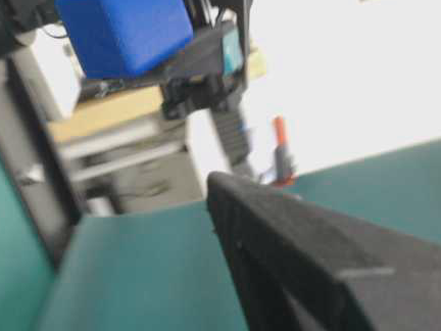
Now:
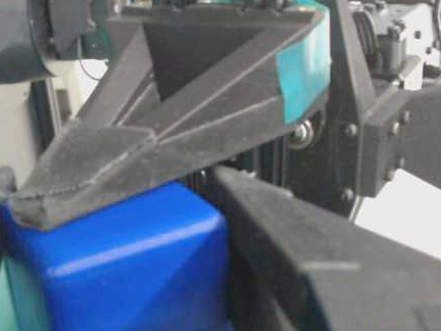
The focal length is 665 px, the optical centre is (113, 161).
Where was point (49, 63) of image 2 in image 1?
[18, 36]
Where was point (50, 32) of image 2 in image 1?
[12, 11]
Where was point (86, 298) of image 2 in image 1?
[113, 5]
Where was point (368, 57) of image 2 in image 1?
out of view
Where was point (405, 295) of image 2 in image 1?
on the gripper
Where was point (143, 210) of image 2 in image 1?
out of view
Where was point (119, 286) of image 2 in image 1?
out of view
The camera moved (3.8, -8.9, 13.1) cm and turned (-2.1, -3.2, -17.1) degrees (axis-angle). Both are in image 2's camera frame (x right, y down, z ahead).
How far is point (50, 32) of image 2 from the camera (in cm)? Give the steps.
In image 1: (12, 11)
Lens distortion: small
Without the rotation = (12, 11) rotated by (2.1, 3.2, 17.1) degrees = (101, -31)
Parallax in y = -31 − 32 = -63 px
Pixels from centre = -31 − 161 = -192 px
Depth = (focal length × move down − pixels from centre × move ahead) ÷ parallax = (665 × (-8.9) − (-192) × 13.1) ÷ (-63) = (-5918.5 − (-2515.2)) ÷ (-63) = -3403.3 ÷ (-63) = 54.0 cm
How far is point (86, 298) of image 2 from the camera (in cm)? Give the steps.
In image 1: (113, 5)
Lens distortion: small
Without the rotation = (113, 5) rotated by (2.1, 3.2, 17.1) degrees = (200, -9)
Parallax in y = -9 − 298 = -307 px
Pixels from centre = -9 − 161 = -170 px
Depth = (focal length × move down − pixels from centre × move ahead) ÷ parallax = (665 × (-8.9) − (-170) × 13.1) ÷ (-307) = (-5918.5 − (-2227)) ÷ (-307) = -3691.5 ÷ (-307) = 12.0 cm
